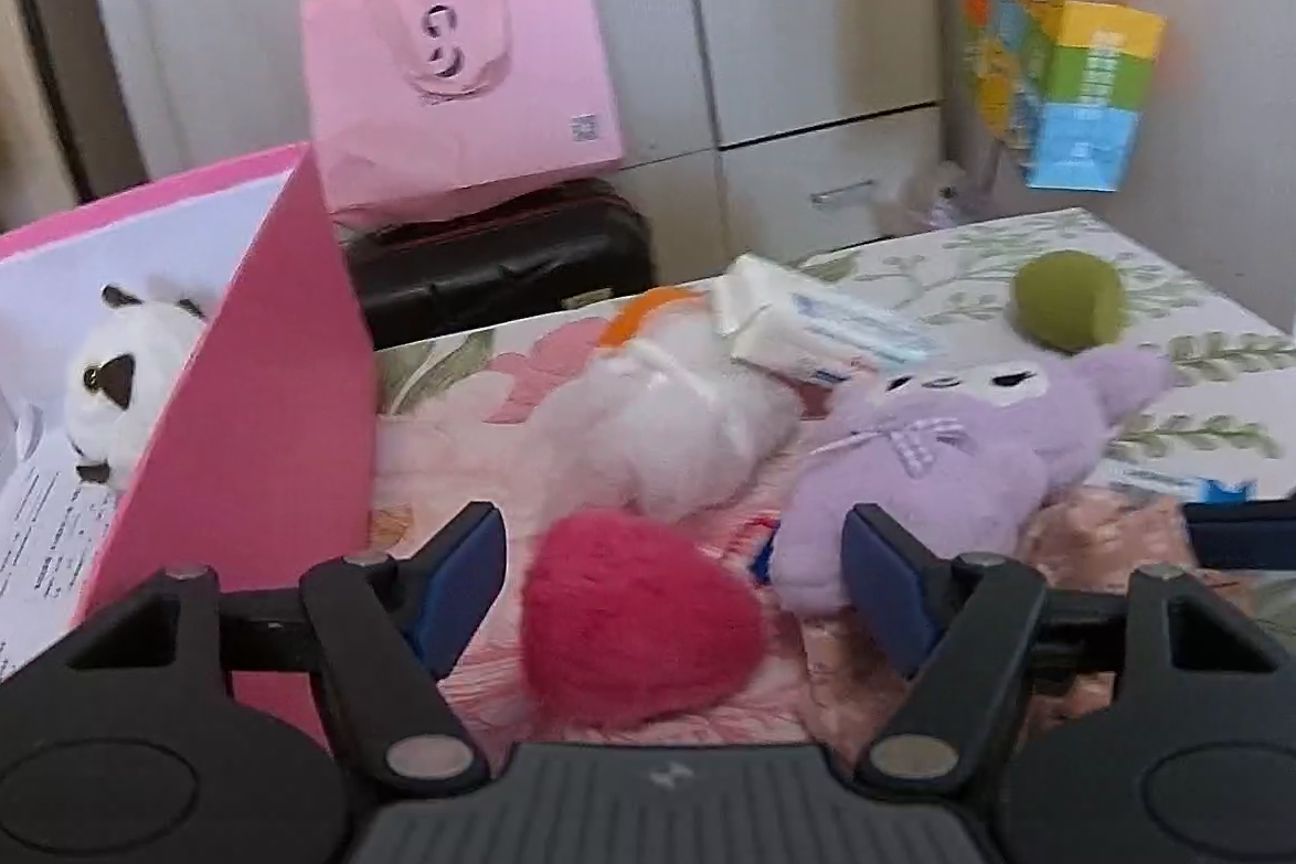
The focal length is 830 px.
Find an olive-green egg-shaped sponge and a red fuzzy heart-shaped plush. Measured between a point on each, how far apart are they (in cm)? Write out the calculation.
Olive-green egg-shaped sponge: pixel (1064, 296), depth ≈ 28.9 cm
Red fuzzy heart-shaped plush: pixel (635, 629), depth ≈ 18.0 cm
Gap in the image plane ≈ 17.8 cm
Depth gap = 28.9 - 18.0 = 10.9 cm
Distance = √(gap in the image plane² + depth gap²) = √(17.8² + 10.9²) = 20.9 cm
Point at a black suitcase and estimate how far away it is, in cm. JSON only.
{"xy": [567, 245], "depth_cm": 81.7}
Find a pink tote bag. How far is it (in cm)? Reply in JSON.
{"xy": [457, 81], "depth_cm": 80.1}
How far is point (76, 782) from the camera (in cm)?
4.8
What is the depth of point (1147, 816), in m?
0.048
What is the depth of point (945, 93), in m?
1.102
